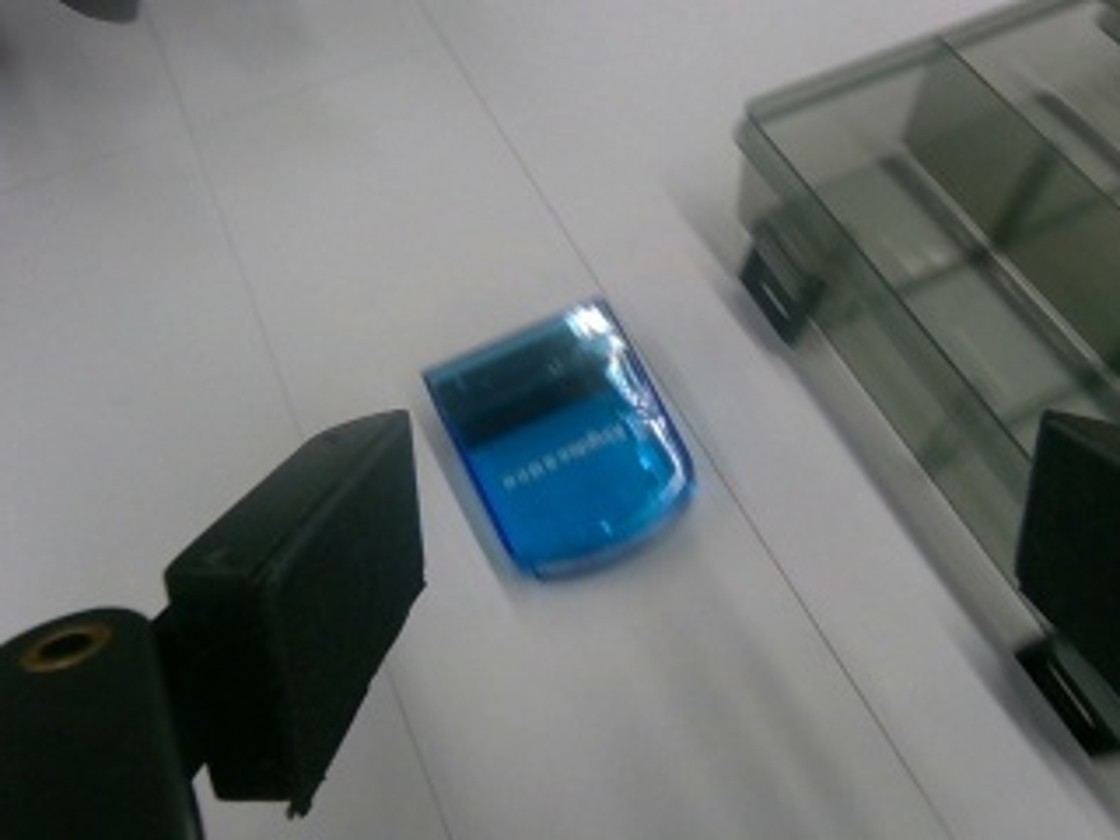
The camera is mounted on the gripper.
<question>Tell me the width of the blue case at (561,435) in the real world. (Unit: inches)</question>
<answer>1.9</answer>
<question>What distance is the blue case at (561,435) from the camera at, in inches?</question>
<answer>7.0</answer>
